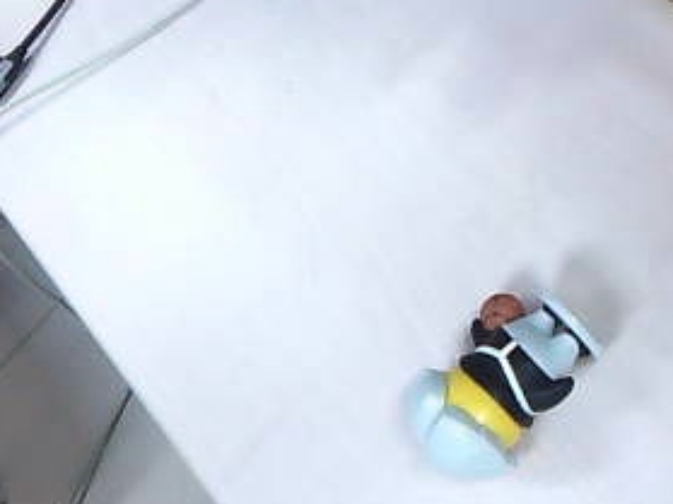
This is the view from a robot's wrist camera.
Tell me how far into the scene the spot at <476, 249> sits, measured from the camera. About 41.2 centimetres
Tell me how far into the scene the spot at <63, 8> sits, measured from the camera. About 58.6 centimetres
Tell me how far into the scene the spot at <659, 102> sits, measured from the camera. About 39.9 centimetres
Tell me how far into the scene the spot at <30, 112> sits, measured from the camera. About 56.5 centimetres
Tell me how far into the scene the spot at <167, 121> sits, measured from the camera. About 51.6 centimetres
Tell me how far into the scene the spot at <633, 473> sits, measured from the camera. About 35.6 centimetres
